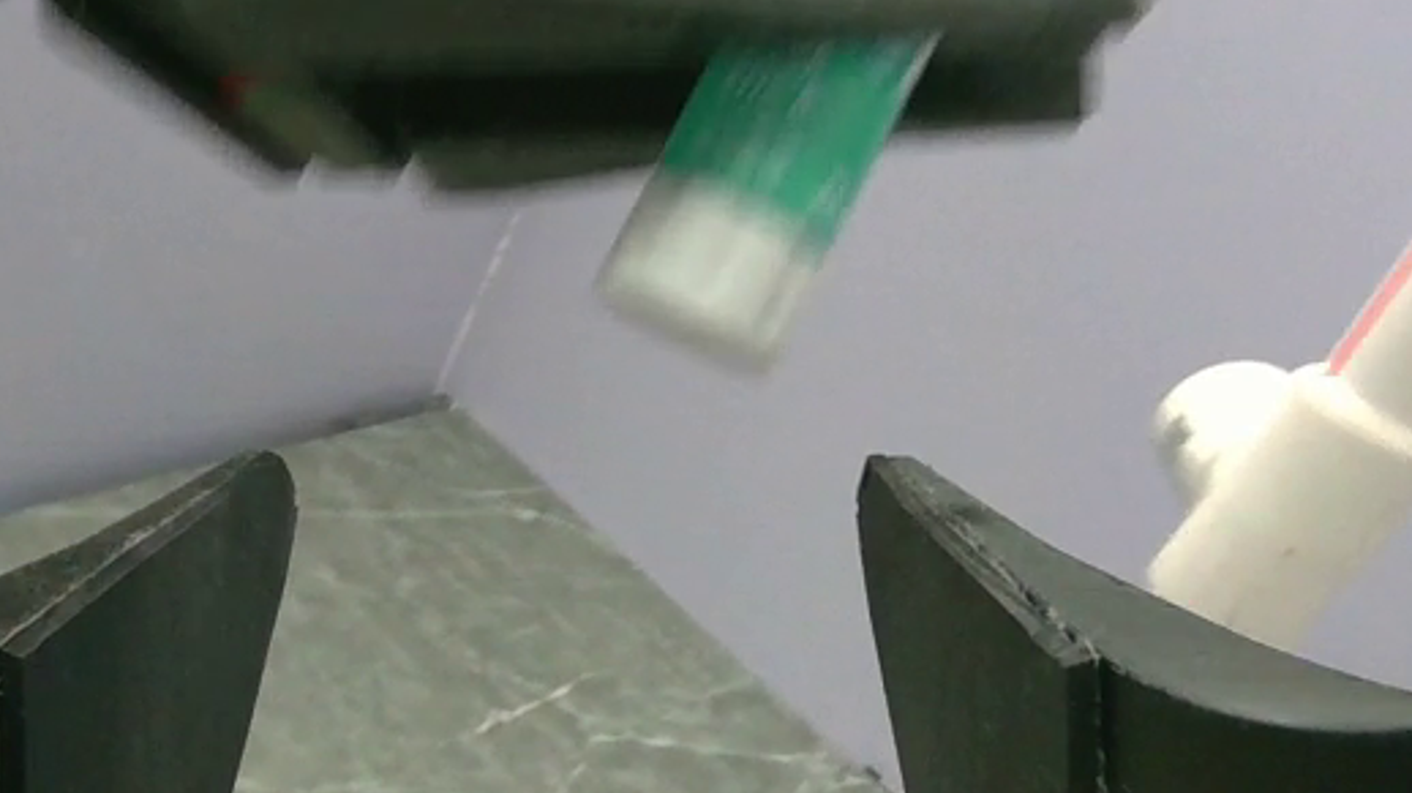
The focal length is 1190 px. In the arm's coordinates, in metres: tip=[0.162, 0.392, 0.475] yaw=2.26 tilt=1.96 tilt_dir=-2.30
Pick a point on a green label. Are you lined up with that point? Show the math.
Green label: pixel (797, 107)
Spot straight below the gripper: (575, 480)
Gap right in the picture ≈ 0.003 m
Gap up in the picture ≈ -0.020 m, after correcting for the viewing angle (in raw pixels, the point is above the landing spot)
Picture right, in the arm's axes = (cos(yaw), sin(yaw)) = (cos(2.26), sin(2.26)) = (-0.636, 0.772)
Picture up, in the arm's axes = (-sin(yaw), cos(yaw)) = (-0.772, -0.636)
Move = gap right · picture right + gap up · picture up = 0.003 · (-0.636, 0.772) + (-0.020) · (-0.772, -0.636) = (0.014, 0.015) m
Goal = tip + move = (0.162, 0.392) + (0.014, 0.015) = (0.176, 0.407) m
Length of the move = √(0.014² + 0.015²) = 0.021 m
Lined up (within 0.02 m)? 0.021 ≥ 0.02, so no
